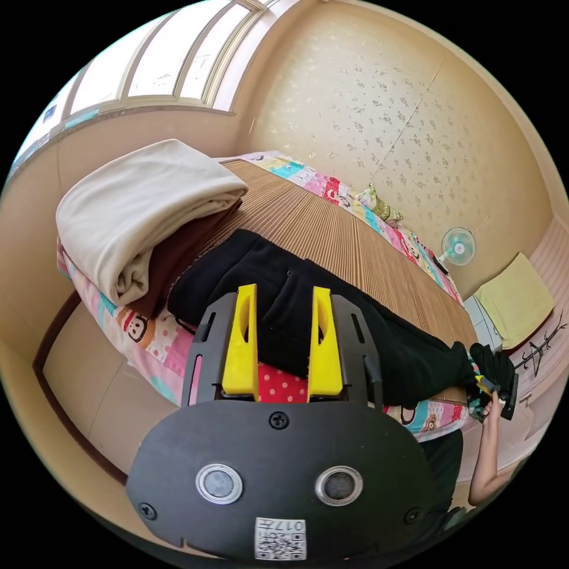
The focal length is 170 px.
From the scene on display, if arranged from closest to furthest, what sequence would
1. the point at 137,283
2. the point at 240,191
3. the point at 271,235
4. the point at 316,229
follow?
the point at 137,283 < the point at 240,191 < the point at 271,235 < the point at 316,229

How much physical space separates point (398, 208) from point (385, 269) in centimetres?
138.8

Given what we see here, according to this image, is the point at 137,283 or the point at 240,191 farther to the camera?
the point at 240,191

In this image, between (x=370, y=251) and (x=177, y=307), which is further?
(x=370, y=251)

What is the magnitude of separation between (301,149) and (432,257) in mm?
1919

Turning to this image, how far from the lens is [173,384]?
0.201m

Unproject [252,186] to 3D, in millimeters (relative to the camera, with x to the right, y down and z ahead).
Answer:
(-162, -463, 663)

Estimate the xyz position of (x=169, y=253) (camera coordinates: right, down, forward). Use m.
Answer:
(-0.209, -0.062, 0.248)

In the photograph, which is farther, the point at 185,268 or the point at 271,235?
the point at 271,235

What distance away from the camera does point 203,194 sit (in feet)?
0.821

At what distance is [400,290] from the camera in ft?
2.044

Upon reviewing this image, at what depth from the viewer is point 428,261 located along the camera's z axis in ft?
4.192

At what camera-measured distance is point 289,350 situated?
24.3cm

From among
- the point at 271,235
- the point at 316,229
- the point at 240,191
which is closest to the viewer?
the point at 240,191

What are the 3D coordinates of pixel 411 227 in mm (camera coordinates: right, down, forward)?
(1444, -718, 1559)

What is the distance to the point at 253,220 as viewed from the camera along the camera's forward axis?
1.632 ft

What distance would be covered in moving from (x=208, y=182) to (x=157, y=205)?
0.141 metres

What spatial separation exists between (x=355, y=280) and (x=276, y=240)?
28.0cm

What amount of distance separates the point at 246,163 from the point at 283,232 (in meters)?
0.716

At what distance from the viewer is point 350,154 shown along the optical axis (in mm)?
1297

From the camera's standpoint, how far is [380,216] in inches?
52.62

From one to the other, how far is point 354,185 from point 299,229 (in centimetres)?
144.9

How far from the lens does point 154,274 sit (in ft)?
0.721
